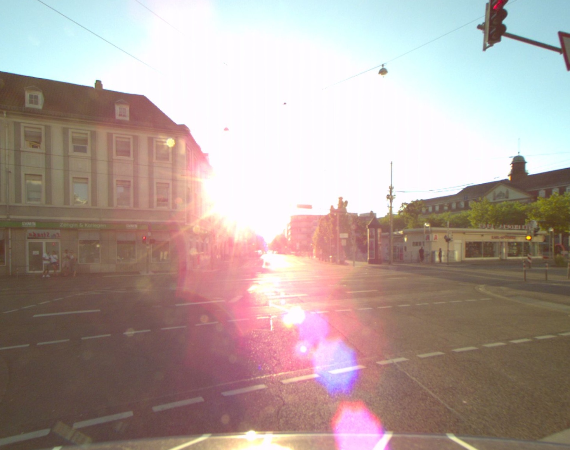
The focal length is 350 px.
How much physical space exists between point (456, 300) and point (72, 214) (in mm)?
24998

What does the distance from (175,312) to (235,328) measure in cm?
282

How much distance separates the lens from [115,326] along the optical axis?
773cm

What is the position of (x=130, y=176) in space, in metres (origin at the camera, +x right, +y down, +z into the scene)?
(-11.87, -3.67, 26.90)

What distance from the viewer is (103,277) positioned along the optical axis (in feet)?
73.2

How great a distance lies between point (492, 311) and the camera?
32.3 ft

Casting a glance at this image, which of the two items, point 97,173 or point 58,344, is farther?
point 97,173

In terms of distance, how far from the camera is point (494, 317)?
8.89 m

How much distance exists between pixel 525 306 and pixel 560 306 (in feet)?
2.88

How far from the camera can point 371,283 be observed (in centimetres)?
1699

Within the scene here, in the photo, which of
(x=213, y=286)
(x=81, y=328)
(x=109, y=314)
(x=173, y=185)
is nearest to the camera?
(x=81, y=328)

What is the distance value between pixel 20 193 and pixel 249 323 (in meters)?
23.8

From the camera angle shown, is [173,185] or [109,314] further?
[173,185]

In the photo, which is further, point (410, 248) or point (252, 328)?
point (410, 248)

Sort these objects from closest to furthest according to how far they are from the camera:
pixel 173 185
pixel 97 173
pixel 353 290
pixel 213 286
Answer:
pixel 353 290, pixel 213 286, pixel 97 173, pixel 173 185

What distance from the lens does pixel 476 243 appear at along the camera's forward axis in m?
45.3

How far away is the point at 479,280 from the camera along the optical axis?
18.7 metres

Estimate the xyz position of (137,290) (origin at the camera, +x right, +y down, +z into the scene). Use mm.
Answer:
(-6261, 2773, 14567)

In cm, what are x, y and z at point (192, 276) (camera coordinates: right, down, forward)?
(-578, 325, 2152)

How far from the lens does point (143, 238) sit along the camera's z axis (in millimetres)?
26925

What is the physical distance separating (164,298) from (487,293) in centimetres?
1204

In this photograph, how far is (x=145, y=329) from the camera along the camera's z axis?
7437 millimetres

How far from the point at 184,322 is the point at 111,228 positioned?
20404 millimetres
